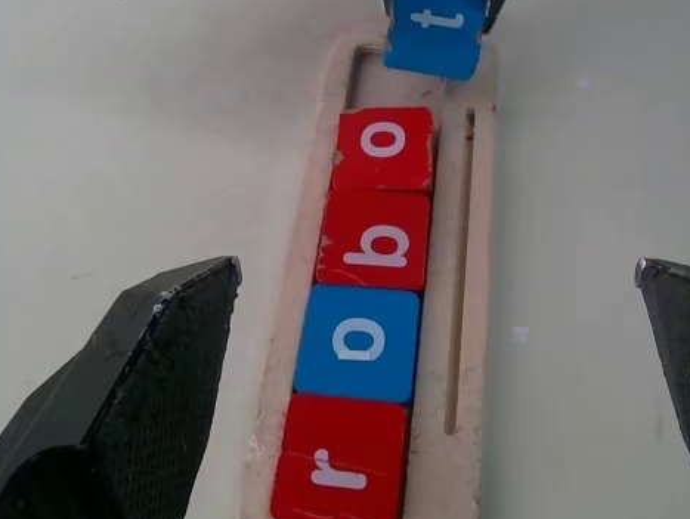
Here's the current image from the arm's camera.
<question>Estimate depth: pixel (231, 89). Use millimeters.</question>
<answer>~212 millimeters</answer>
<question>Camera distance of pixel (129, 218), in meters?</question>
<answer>~0.193 meters</answer>
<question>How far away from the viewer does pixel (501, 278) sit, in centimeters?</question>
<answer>~17.0 centimeters</answer>
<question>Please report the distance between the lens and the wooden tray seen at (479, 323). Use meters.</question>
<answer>~0.160 meters</answer>
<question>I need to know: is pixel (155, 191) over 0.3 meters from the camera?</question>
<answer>No</answer>
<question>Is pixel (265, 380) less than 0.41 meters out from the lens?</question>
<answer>Yes</answer>
